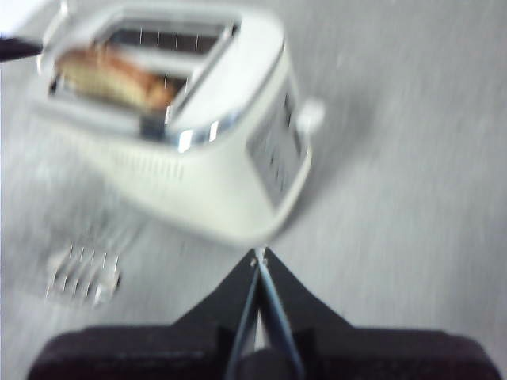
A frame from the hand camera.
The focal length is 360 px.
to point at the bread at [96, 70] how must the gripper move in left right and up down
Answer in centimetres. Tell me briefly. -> Approximately 13.8 centimetres left and 5.6 centimetres up.
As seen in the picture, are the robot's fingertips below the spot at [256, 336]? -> No.
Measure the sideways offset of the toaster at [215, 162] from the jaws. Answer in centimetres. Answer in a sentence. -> It comes to 3.4 centimetres left.
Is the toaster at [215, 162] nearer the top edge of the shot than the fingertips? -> Yes.
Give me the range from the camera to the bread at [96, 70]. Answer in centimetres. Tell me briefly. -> About 30.1 centimetres.
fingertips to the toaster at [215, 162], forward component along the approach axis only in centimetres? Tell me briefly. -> Looks like 15.6 centimetres.
